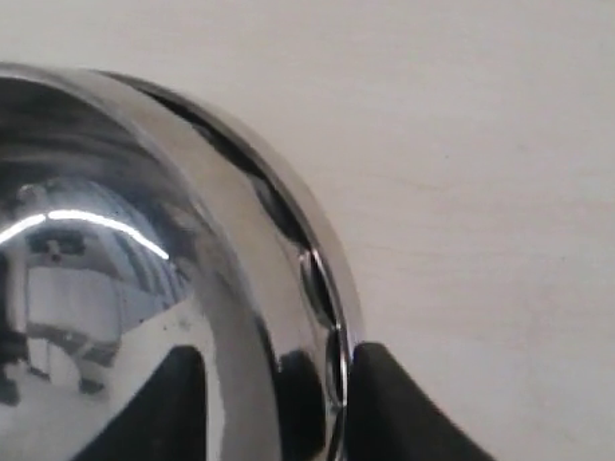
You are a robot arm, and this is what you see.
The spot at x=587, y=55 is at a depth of 18.1 centimeters.
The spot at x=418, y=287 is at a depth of 20.0 centimeters.
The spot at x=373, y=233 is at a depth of 20.3 centimeters.
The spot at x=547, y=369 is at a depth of 19.2 centimeters.
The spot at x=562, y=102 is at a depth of 18.4 centimeters.
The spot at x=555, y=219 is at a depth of 18.8 centimeters.
